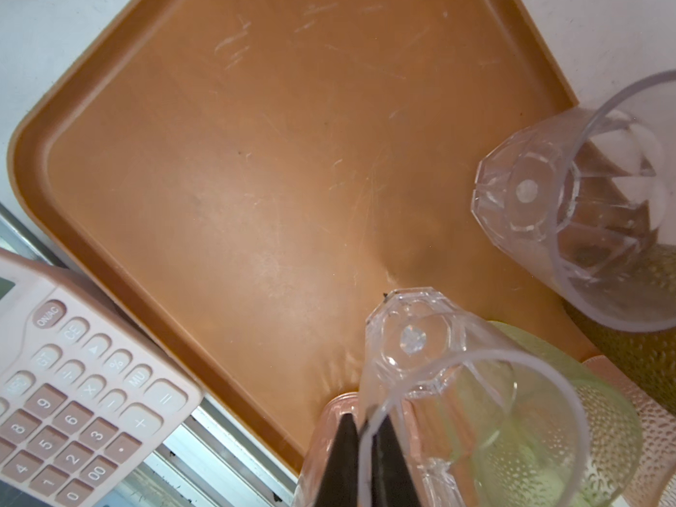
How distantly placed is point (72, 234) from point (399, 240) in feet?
0.63

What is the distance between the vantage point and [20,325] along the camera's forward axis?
0.621ft

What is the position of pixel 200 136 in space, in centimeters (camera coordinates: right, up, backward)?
(-7.6, 6.2, -18.7)

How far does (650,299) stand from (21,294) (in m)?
0.30

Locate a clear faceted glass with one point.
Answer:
(409,340)

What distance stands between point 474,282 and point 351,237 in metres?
0.08

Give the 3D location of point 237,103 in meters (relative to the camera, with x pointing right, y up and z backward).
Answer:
(-0.055, 0.078, -0.182)

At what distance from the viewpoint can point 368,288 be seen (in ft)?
0.67

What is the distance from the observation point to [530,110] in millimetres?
178

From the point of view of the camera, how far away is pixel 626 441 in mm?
134

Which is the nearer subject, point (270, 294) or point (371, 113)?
point (371, 113)

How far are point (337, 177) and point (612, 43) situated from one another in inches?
6.82

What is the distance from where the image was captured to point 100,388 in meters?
0.20

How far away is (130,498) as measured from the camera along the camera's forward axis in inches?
9.71

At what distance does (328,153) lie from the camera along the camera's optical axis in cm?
18.7

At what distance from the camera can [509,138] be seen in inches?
7.15

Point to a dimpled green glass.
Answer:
(563,408)

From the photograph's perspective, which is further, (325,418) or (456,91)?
(325,418)
